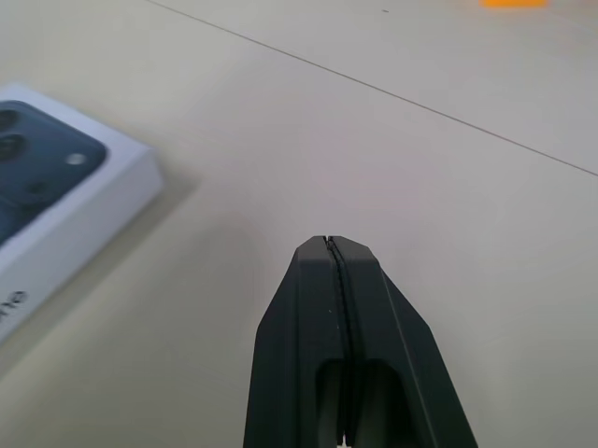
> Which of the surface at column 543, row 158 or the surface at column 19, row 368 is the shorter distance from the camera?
The surface at column 19, row 368.
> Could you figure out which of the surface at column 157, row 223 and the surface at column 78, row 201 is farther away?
The surface at column 157, row 223.
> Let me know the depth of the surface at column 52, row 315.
0.137 metres.
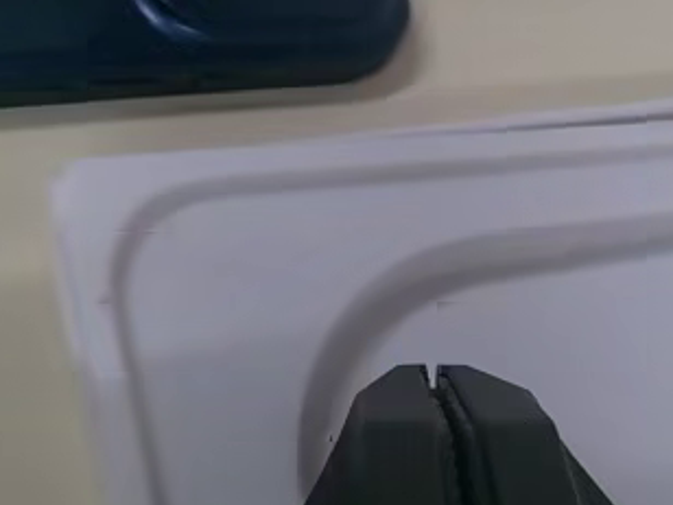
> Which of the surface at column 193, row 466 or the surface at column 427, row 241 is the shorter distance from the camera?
The surface at column 193, row 466.
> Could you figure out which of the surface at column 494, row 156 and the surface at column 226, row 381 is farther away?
The surface at column 494, row 156.
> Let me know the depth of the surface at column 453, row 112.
0.141 metres.
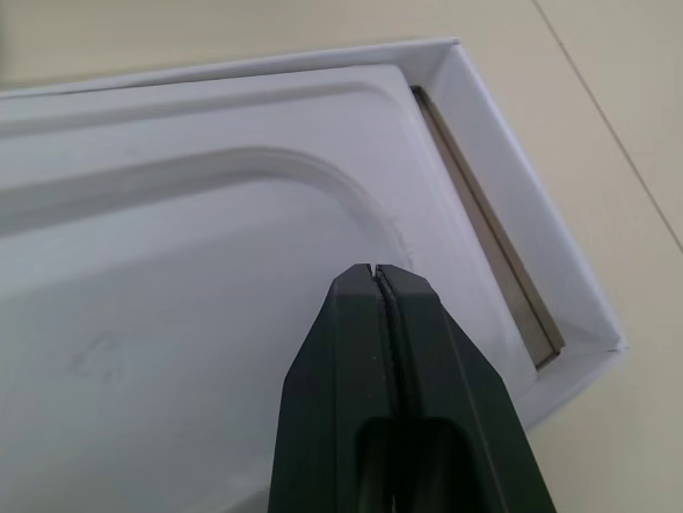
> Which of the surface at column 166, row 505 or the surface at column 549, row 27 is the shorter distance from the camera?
The surface at column 166, row 505.
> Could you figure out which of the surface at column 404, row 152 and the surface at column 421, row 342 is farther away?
The surface at column 404, row 152.
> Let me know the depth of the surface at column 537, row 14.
0.181 metres.
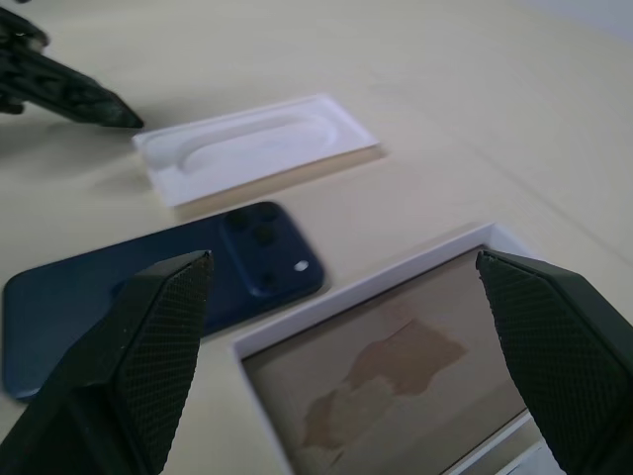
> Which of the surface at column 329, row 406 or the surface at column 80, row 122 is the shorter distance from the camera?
The surface at column 329, row 406.
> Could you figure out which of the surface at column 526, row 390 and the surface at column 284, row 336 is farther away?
The surface at column 284, row 336.
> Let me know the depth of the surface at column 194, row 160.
0.290 metres.
